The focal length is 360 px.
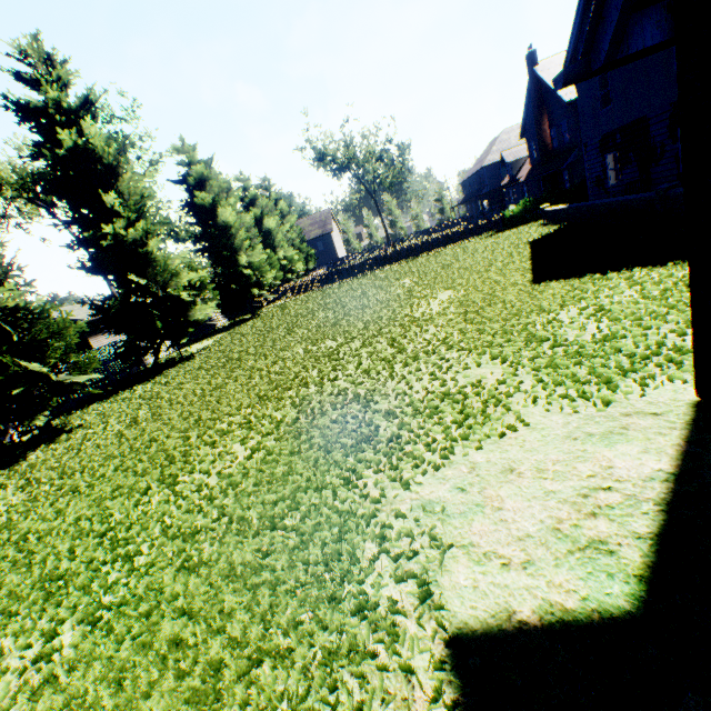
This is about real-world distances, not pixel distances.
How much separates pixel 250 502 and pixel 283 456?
0.92m

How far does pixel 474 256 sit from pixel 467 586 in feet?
58.6

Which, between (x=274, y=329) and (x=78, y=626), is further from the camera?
(x=274, y=329)

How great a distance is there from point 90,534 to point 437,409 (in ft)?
16.5

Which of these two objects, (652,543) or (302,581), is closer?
(652,543)

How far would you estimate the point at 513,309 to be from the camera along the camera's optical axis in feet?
26.4

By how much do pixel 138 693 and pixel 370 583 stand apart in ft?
5.78

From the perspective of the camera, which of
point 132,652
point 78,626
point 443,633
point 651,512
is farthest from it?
point 78,626

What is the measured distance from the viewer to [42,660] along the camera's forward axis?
3.13 meters

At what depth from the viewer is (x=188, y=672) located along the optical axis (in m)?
2.56

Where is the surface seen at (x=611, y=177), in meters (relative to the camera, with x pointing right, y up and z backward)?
(13.18, 9.18, -18.30)

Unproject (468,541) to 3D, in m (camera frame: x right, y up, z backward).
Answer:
(0.91, -1.50, -2.86)

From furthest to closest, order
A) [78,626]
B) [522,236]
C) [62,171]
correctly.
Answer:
[522,236] → [62,171] → [78,626]

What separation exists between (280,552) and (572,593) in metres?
2.35

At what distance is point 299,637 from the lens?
2.49 m

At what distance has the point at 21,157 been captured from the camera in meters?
14.2

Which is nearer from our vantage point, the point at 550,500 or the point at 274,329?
the point at 550,500

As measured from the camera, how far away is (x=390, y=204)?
262 feet

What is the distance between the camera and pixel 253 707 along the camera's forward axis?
7.16 ft

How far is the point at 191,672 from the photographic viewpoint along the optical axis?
2.54 metres

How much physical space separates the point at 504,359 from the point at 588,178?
20.6 meters

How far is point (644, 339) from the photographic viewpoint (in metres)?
4.87

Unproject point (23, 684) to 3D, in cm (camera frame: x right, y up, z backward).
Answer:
(-276, -274, -296)
